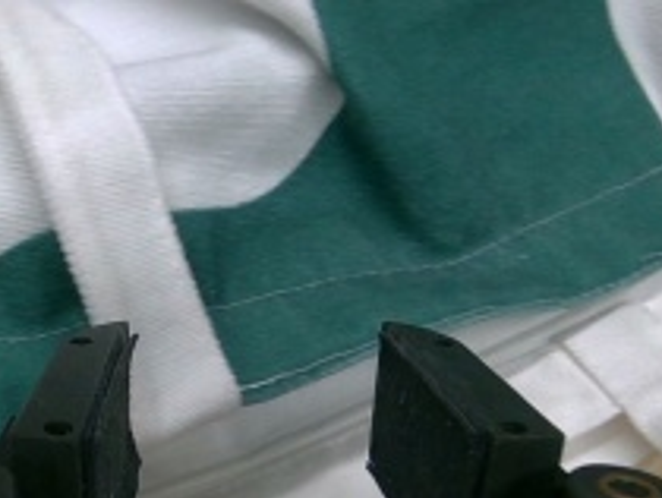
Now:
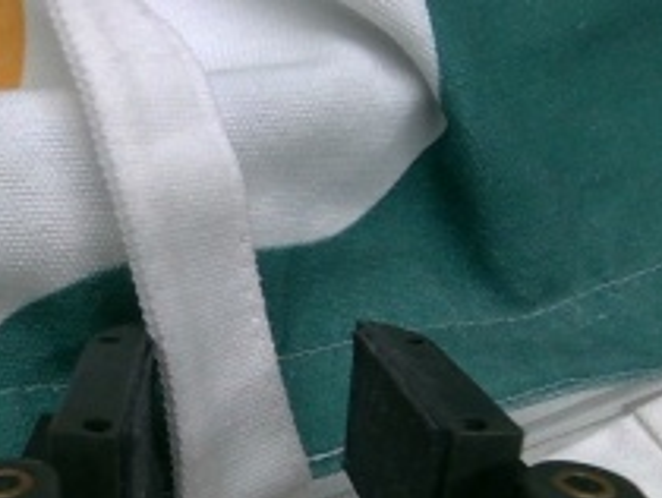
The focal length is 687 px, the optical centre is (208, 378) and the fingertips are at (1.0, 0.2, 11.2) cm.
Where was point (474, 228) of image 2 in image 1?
[387, 184]
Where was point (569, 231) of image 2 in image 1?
[481, 181]
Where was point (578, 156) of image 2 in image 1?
[480, 112]
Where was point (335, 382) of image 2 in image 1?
[269, 327]
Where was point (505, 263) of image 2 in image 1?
[422, 213]
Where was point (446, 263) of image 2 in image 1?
[369, 219]
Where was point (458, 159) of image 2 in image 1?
[360, 122]
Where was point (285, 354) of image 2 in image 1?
[220, 305]
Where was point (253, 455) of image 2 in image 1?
[186, 390]
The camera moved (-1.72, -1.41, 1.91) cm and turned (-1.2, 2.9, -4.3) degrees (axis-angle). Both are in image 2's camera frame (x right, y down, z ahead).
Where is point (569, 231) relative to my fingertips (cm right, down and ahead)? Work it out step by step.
In image 1: (481, 181)
Lens distortion: small
With the camera's turn undone = (481, 181) rotated by (1.2, -2.9, 4.3) degrees = (457, 189)
Shift in x = 457 - 569 = -112 px
Pixels from centre = 457 - 208 = 249 px
Depth = (focal length * move right - pixels from centre * move ahead) / shift = (687 * (-1.72) - 249 * 1.91) / (-112) = (-1181.64 - 475.59) / (-112) = -1657.23 / (-112) = 14.8 cm
Right of the camera = (x - centre x) * depth / focal length = (569 - 208) * 14.8 / 687 = 7.8 cm
Down from the camera = (y - centre y) * depth / focal length = (231 - 378) * 14.8 / 687 = -3.2 cm
From the fingertips = (right, down, depth) - fingertips = (7.8, -3.2, 14.8) - (1.0, 0.2, 11.2) = (6.8, -3.4, 3.6) cm
Between the fingers? no
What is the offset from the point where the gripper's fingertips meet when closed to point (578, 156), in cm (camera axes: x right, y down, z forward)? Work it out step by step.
In image 1: (480, 112)
Lens distortion: small
With the camera's turn undone = (480, 112) rotated by (1.2, -2.9, 4.3) degrees = (462, 120)
Shift in x = 462 - 578 = -116 px
Pixels from centre = 462 - 208 = 254 px
Depth = (focal length * move right - pixels from centre * move ahead) / shift = (687 * (-1.72) - 254 * 1.91) / (-116) = (-1181.64 - 485.14) / (-116) = -1666.78 / (-116) = 14.4 cm
Right of the camera = (x - centre x) * depth / focal length = (578 - 208) * 14.4 / 687 = 7.8 cm
Down from the camera = (y - centre y) * depth / focal length = (156 - 378) * 14.4 / 687 = -4.7 cm
From the fingertips = (right, down, depth) - fingertips = (7.8, -4.7, 14.4) - (1.0, 0.2, 11.2) = (6.8, -4.9, 3.2) cm
Between the fingers? no
